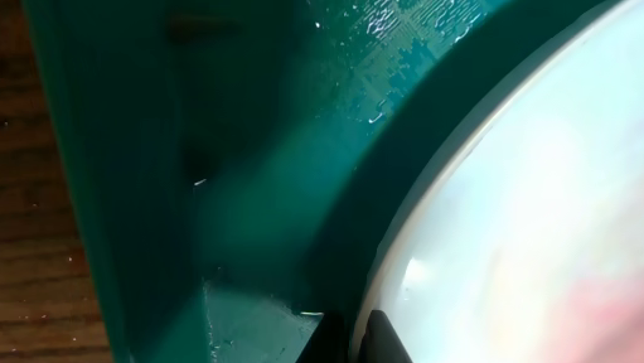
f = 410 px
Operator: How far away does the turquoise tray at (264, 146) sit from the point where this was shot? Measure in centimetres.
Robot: 7.9 centimetres
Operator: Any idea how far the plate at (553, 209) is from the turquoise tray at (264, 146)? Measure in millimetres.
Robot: 68 millimetres
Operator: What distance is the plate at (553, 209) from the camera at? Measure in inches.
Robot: 3.6 inches
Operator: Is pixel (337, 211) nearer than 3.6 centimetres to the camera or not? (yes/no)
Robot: no
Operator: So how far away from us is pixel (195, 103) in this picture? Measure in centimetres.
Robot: 7.5 centimetres
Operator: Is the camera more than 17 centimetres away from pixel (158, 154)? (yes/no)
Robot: no
